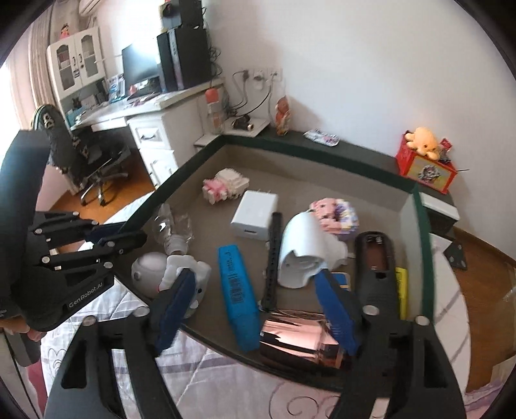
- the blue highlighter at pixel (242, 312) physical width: 2.5cm
